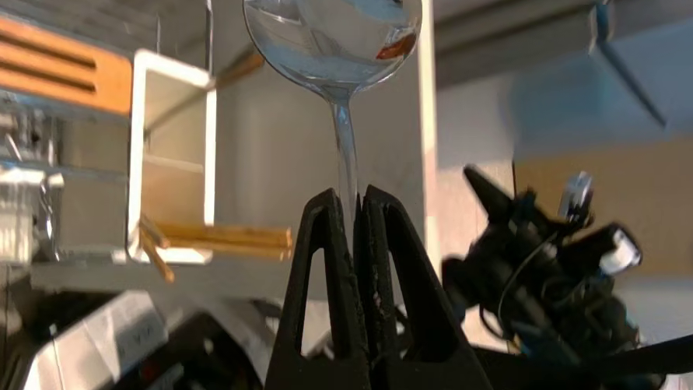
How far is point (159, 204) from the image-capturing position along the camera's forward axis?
0.43 meters

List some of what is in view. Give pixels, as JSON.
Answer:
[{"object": "spoon", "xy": [334, 16]}]

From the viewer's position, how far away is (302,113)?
407mm

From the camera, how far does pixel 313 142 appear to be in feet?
1.30

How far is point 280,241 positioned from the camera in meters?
0.37

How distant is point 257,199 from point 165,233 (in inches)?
3.20

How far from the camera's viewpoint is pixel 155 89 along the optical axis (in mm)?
423

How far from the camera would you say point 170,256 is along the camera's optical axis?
1.275 ft

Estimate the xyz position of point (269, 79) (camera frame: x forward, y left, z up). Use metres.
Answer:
(0.435, 0.067, 0.098)

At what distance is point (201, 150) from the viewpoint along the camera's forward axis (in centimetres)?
45.3

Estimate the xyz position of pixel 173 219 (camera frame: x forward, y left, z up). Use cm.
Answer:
(43.2, 15.2, -2.2)

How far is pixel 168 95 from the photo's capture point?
0.43m
